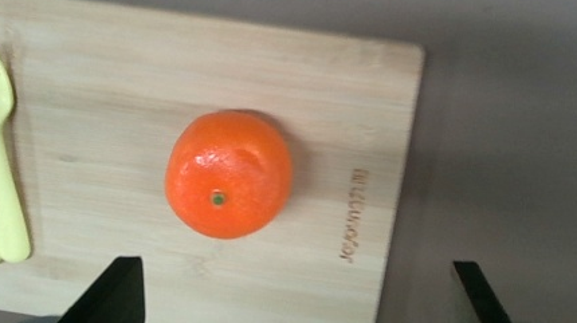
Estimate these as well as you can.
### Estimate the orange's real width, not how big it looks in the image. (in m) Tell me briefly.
Just about 0.073 m.

